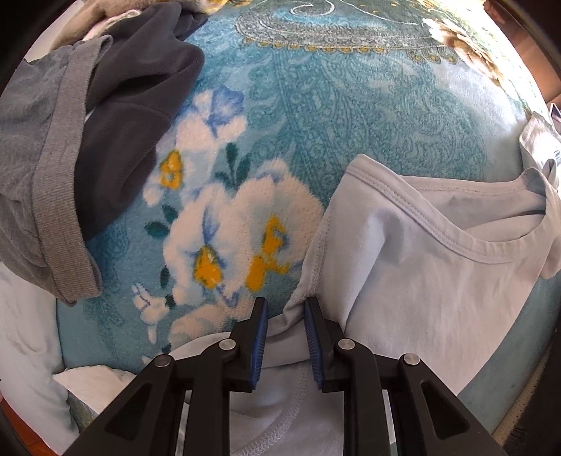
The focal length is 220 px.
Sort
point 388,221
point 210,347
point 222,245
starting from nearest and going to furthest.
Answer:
point 210,347 → point 388,221 → point 222,245

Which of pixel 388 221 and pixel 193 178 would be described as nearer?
pixel 388 221

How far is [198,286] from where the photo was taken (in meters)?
0.125

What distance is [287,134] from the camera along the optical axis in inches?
4.47

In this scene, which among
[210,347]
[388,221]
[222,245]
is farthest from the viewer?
[222,245]

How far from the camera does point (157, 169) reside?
0.127m

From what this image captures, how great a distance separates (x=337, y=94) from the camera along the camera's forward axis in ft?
0.359

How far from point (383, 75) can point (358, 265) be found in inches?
5.28

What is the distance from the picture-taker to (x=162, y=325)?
0.129 metres

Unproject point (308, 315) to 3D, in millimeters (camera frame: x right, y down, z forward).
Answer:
(12, 32, 95)

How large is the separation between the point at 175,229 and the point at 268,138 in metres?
0.080

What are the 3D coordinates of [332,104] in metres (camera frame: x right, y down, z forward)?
(0.030, -0.087, 0.110)

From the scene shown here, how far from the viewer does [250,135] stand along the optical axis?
4.59 inches

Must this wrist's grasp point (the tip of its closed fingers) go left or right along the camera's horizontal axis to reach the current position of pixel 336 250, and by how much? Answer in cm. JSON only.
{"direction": "right", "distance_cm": 2.5}

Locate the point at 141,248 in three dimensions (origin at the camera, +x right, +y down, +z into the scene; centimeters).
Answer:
(-10.2, 0.2, 13.2)

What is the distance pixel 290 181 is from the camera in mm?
113

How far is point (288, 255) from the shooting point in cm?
11.5

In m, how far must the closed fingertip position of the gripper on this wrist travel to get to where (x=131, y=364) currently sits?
0.147

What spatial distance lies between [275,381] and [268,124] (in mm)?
151

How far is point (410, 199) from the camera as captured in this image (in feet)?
0.298

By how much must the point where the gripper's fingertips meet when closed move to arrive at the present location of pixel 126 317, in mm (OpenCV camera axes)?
(-127, 23, 3)

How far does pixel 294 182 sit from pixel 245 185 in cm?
2.7

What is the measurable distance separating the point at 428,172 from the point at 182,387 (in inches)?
6.35

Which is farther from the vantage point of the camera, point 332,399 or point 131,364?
point 131,364

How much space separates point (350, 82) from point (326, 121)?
4.0 centimetres

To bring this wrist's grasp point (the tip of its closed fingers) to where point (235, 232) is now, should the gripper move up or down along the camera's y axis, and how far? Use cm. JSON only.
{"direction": "up", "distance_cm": 4.2}

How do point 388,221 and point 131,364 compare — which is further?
point 131,364
